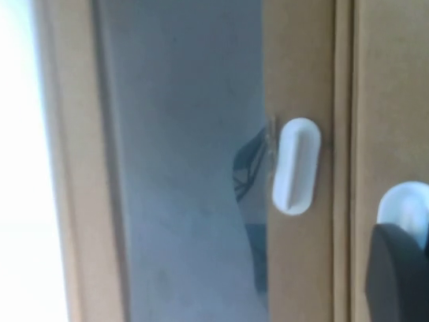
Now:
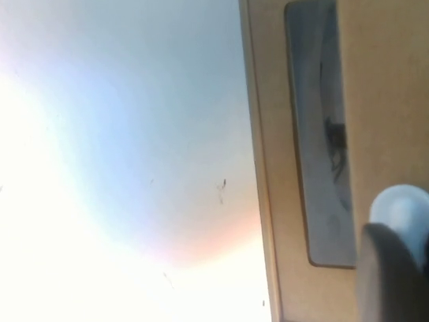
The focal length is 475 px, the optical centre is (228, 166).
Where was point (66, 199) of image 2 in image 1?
out of view
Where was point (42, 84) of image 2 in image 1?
out of view
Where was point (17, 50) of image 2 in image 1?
out of view
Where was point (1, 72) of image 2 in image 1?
out of view
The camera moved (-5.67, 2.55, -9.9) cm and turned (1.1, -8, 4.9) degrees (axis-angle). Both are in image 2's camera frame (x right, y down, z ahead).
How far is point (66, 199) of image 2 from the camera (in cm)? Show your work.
In image 1: out of view, so can't triangulate
Depth by eye ≈ 19.5 cm
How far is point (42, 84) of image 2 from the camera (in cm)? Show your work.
In image 1: out of view, so can't triangulate
Depth by eye ≈ 18.7 cm
